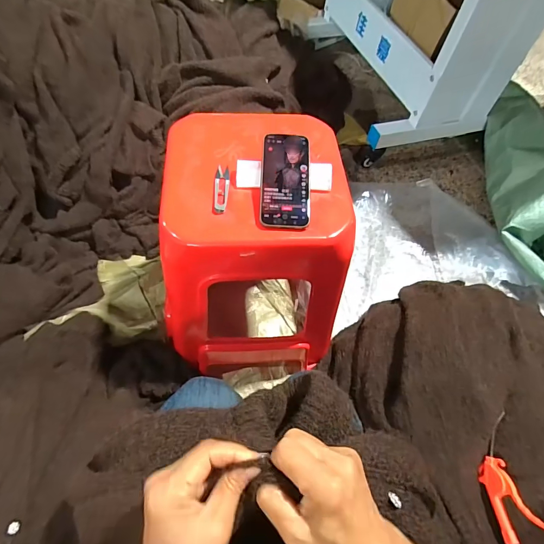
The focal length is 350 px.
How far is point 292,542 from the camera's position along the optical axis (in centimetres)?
26.1

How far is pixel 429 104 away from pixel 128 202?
3.354 feet

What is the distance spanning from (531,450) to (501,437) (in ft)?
0.191

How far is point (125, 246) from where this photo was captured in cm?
103.7

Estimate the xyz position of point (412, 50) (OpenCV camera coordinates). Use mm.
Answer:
(470, -743, 1180)

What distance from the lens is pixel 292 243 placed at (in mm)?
539

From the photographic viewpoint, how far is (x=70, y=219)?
0.994 metres

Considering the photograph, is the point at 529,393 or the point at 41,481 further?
the point at 529,393

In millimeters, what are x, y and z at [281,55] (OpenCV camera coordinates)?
(30, -692, 1123)

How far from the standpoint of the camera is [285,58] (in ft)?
3.708

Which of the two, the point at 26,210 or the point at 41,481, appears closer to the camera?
the point at 41,481

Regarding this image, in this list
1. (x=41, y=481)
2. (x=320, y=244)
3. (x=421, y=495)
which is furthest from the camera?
(x=41, y=481)

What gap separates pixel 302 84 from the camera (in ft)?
4.366

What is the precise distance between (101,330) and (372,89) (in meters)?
1.546

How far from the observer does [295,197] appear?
0.538m

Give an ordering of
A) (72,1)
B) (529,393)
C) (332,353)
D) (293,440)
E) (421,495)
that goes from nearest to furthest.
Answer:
(293,440) < (421,495) < (529,393) < (332,353) < (72,1)

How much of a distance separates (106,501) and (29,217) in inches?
34.89

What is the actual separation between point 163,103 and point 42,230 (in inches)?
19.94

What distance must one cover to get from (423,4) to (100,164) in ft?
4.220

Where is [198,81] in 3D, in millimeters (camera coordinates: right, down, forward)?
(-211, -549, 1009)

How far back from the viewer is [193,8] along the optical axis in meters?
1.050

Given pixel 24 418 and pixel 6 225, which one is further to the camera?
pixel 6 225

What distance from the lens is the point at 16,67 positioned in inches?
34.22
